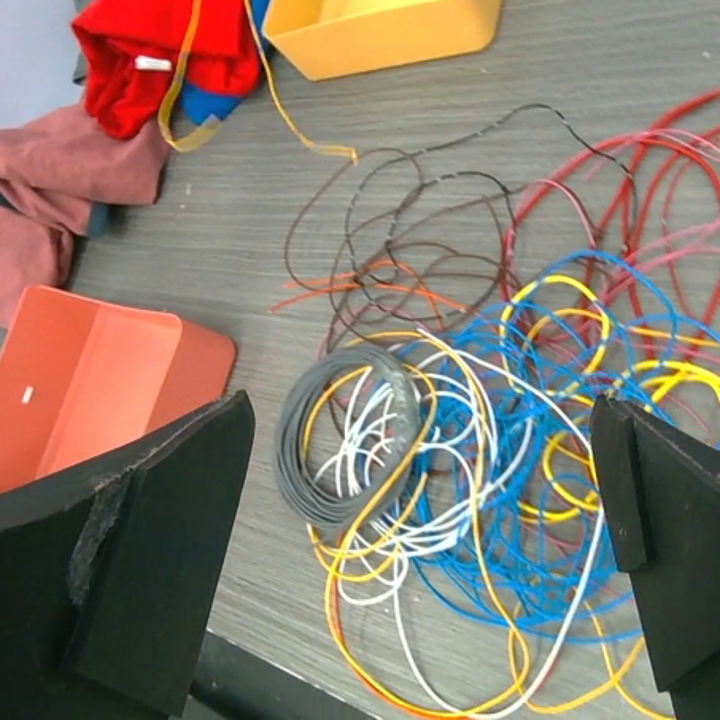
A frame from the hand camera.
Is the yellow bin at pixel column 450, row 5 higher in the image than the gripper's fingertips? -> Yes.
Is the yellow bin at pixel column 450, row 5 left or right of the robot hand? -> Right, I think.
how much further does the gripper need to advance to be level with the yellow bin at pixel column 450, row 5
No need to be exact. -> Still 14in.
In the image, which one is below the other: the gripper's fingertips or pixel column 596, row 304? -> The gripper's fingertips appear below pixel column 596, row 304 in the image.
